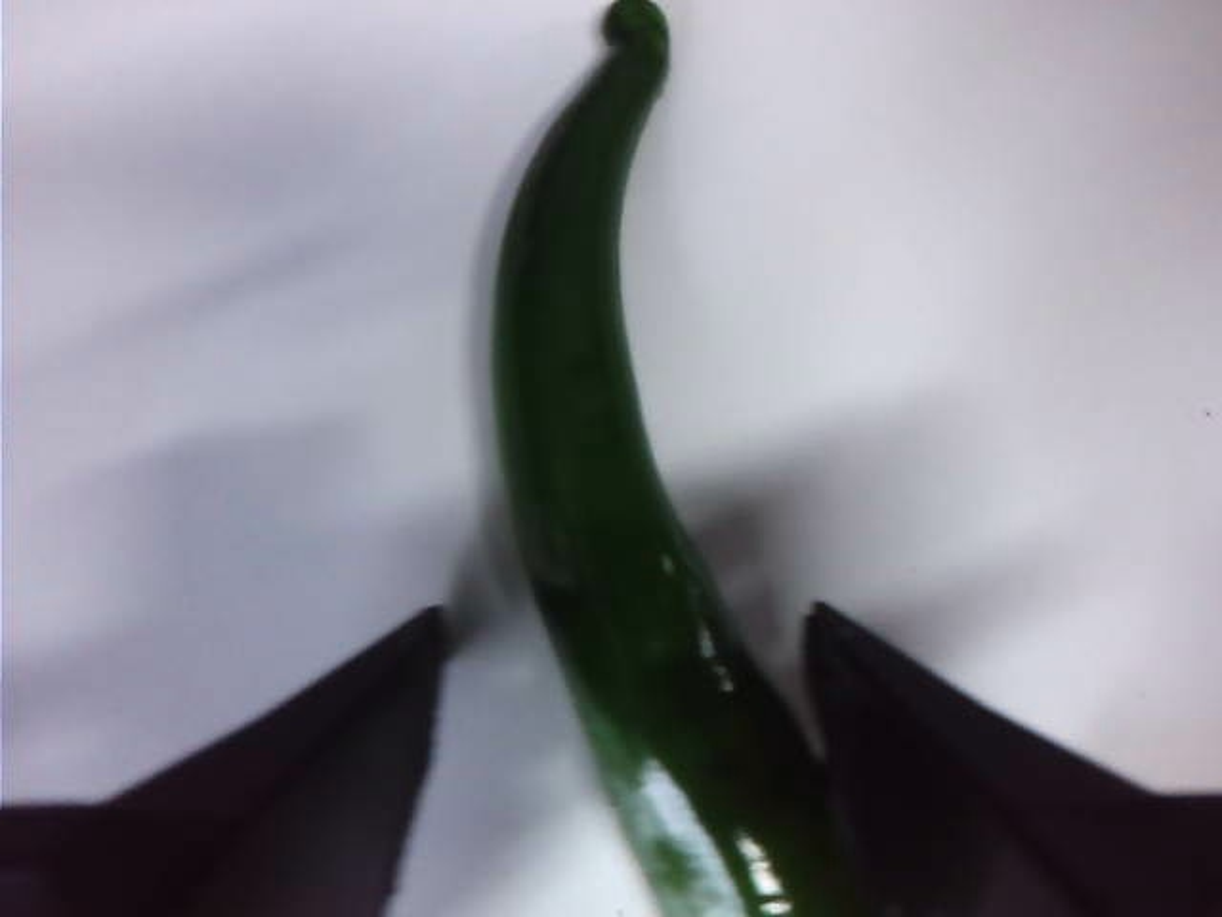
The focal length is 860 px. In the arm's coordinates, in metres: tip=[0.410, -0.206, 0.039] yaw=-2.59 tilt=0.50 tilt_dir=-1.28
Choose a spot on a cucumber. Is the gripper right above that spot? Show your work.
Cucumber: pixel (621, 575)
Going straight down, the gripper lands at: (624, 635)
Gap right in the picture ~ -0.003 m
Gap up in the picture ~ 0.009 m
Picture right, in the arm's axes = (cos(yaw), sin(yaw)) = (cos(-2.59), sin(-2.59)) = (-0.852, -0.524)
Picture up, in the arm's axes = (-sin(yaw), cos(yaw)) = (0.524, -0.852)
Move = gap right * picture right + gap up * picture up = -0.003 * (-0.852, -0.524) + 0.009 * (0.524, -0.852) = (0.007, -0.006) m
New position = tip + move = (0.410, -0.206) + (0.007, -0.006) = (0.417, -0.212) m
Distance to move = sqrt(0.007**2 + (-0.006)**2) = 0.009 m
Lined up (within 0.02 m)? 0.009 < 0.02, so yes
